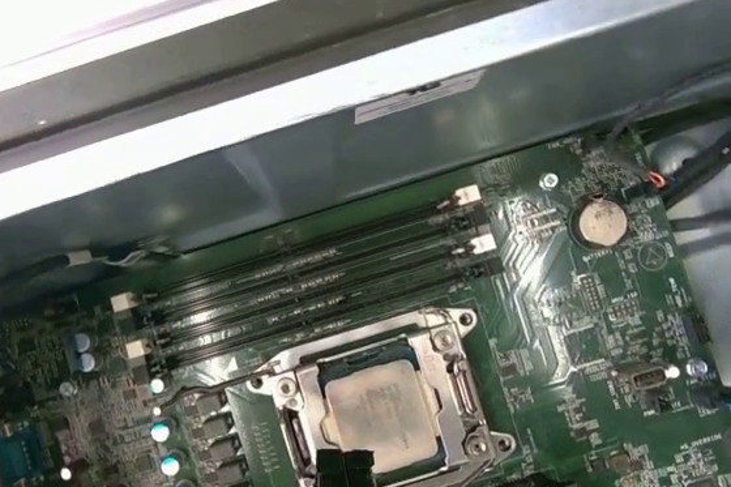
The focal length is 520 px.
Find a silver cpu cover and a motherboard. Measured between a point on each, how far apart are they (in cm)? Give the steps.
Silver cpu cover: at (387, 388), depth ≈ 21.5 cm
Motherboard: at (488, 325), depth ≈ 22.2 cm
Offset across the image ≈ 5.2 cm
Depth offset = 22.2 - 21.5 = 0.7 cm
Distance = sqrt(offset across the image^2 + depth offset^2) = sqrt(5.2^2 + 0.7^2) = 5.2 cm
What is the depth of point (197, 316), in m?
0.226
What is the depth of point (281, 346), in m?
0.225
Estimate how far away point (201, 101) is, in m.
0.078
